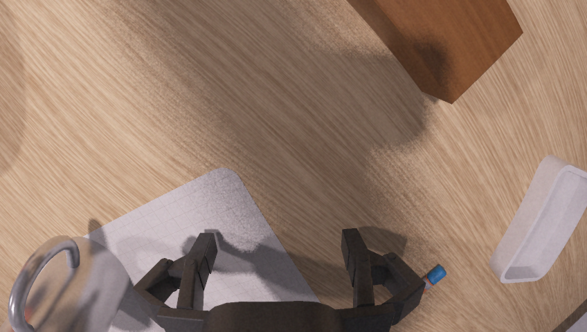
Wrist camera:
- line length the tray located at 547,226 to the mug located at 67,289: 37.4 cm
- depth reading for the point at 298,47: 13.5 cm
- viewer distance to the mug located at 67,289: 13.5 cm
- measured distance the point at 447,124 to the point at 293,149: 9.1 cm
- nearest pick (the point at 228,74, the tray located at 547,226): the point at 228,74
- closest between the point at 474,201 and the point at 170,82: the point at 170,82
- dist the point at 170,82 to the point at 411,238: 17.7 cm
